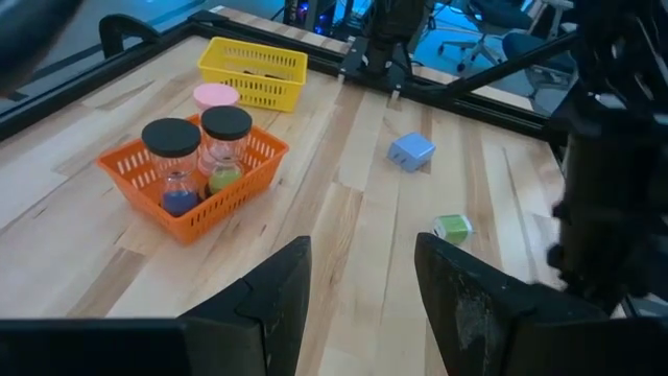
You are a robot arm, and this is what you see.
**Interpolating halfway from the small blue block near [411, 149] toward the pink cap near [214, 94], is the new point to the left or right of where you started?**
left

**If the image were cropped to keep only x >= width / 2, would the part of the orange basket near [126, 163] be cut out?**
yes

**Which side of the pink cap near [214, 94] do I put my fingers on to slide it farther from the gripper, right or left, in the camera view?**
right

